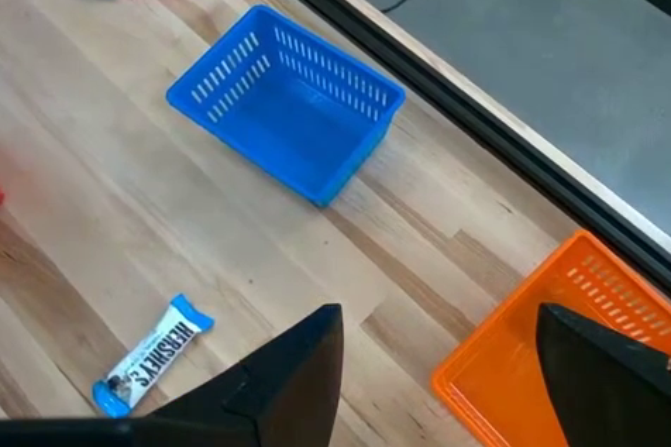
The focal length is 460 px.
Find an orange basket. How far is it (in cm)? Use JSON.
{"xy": [513, 374], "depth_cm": 34.3}
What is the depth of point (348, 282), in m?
0.364
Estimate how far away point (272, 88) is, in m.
0.415
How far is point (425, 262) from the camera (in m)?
0.370
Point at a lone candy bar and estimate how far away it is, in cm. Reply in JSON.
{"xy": [152, 356], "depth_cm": 33.0}
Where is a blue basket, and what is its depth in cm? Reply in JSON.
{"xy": [289, 103], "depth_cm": 41.0}
